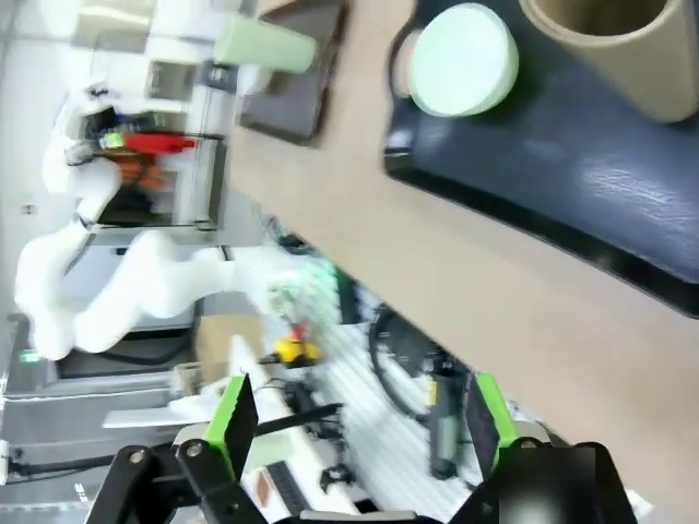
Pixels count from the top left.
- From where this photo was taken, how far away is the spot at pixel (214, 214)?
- 407.8 centimeters
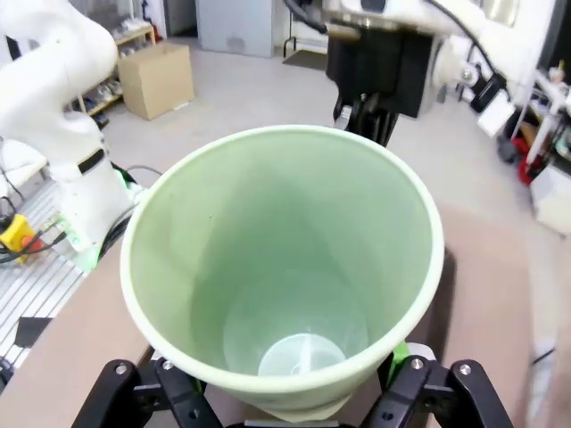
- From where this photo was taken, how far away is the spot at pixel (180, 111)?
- 245.9 centimeters
